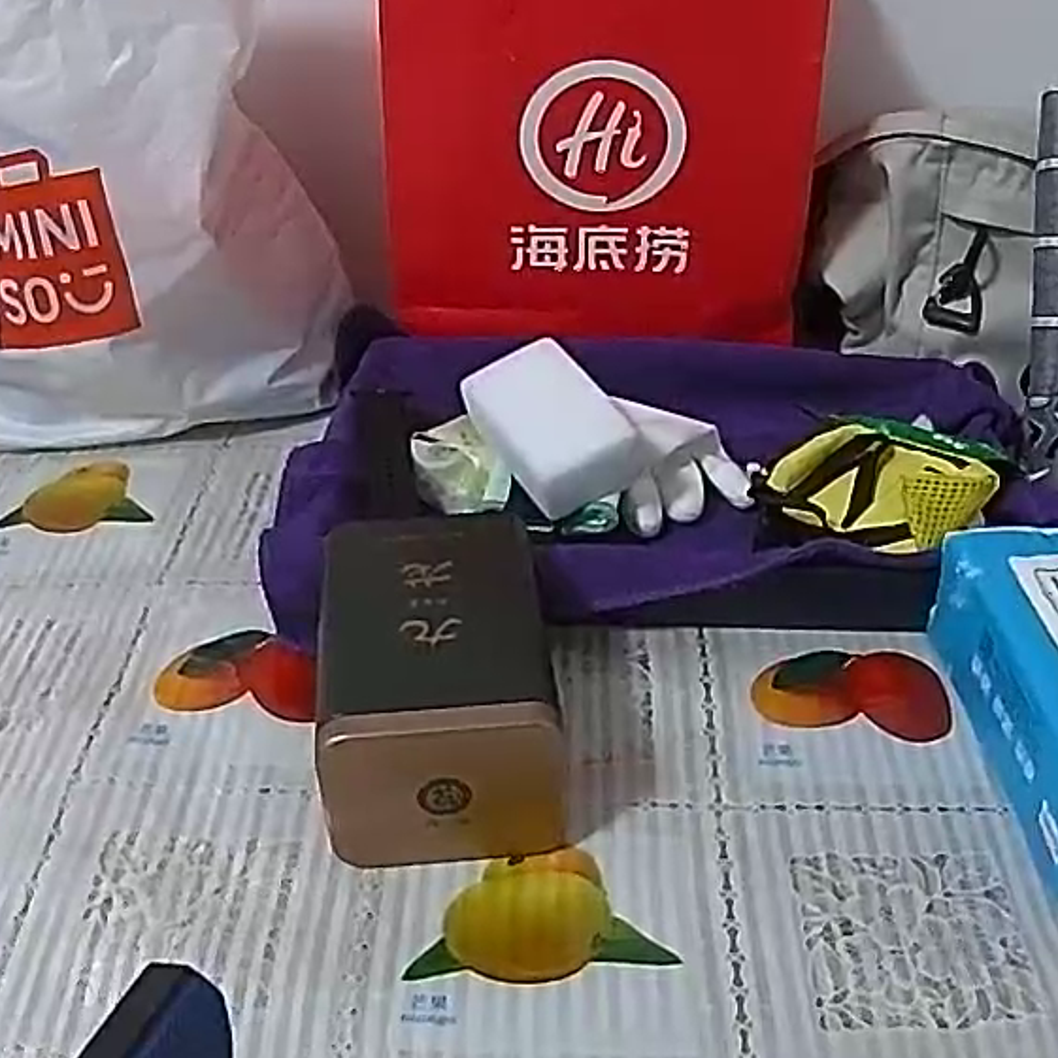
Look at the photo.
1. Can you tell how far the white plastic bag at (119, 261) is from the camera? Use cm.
roughly 49.1 centimeters
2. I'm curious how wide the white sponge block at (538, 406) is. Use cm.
roughly 5.5 centimeters
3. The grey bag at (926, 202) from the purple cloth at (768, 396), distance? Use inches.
roughly 5.8 inches
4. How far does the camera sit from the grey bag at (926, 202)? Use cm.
roughly 61.0 centimeters
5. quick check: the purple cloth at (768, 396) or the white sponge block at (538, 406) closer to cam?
the white sponge block
